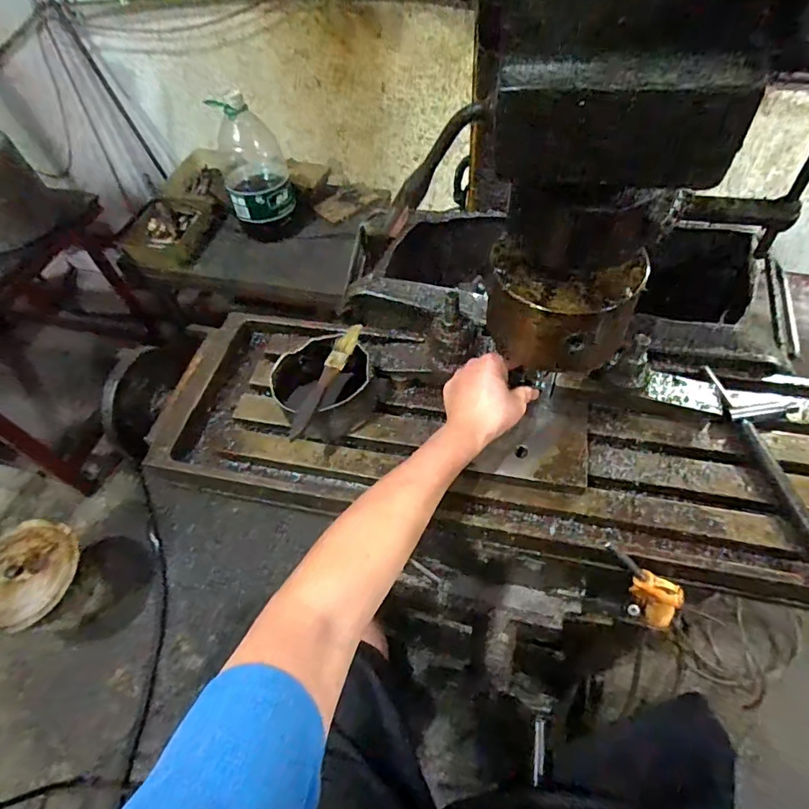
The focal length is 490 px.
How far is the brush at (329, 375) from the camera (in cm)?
51.9
